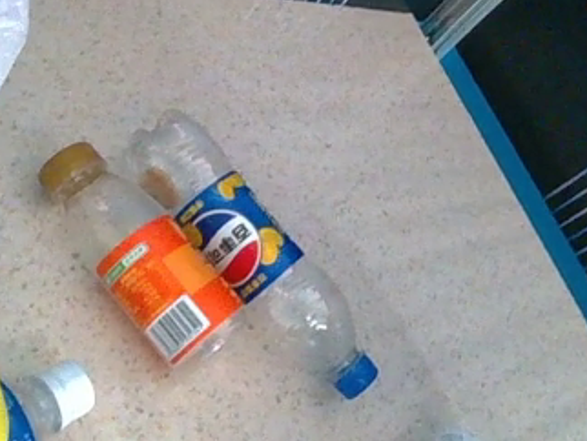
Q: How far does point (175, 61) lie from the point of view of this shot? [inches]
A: It's roughly 23.7 inches from the lens.
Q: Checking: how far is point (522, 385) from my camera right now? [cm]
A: Its depth is about 63.5 centimeters.
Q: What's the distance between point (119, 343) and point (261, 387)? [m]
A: That's roughly 0.101 meters.
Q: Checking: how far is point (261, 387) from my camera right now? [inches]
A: 19.6 inches, roughly.
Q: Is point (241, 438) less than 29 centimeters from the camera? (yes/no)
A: No
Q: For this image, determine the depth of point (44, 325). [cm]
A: 43.9 centimeters.
